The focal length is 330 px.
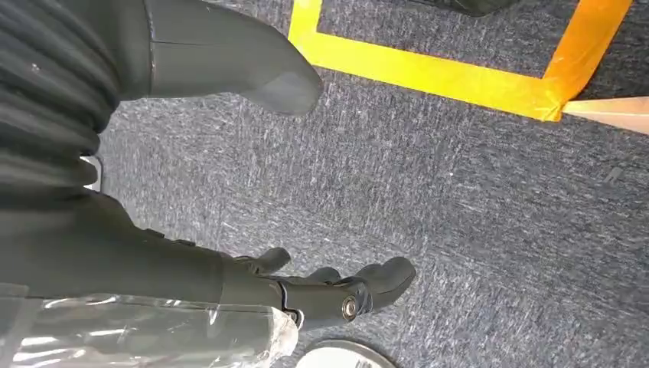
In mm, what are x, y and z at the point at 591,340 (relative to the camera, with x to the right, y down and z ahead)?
(469, 271, 578)

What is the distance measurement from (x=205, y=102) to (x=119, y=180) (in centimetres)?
45.8

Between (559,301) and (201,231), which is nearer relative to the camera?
(559,301)

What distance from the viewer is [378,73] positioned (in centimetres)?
61.9

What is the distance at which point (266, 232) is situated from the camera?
0.834 m

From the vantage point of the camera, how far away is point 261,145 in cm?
77.1

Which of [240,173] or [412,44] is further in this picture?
[240,173]

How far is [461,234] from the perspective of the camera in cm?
63.1

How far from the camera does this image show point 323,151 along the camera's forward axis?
2.325 feet

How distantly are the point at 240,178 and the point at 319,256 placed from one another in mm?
273

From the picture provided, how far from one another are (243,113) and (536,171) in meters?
0.602

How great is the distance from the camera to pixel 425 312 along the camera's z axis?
702 mm

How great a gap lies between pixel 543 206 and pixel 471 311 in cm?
25.1

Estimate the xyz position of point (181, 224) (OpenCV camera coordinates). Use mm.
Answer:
(-420, 111, 962)

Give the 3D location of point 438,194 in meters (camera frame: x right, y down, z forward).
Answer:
(0.216, 0.015, 0.631)

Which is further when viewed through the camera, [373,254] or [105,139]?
[105,139]

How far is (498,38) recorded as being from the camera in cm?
52.6

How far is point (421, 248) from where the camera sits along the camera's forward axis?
67.2cm

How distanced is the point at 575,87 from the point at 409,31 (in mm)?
274

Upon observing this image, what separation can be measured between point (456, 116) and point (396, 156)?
0.130 m

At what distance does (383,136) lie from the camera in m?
0.646
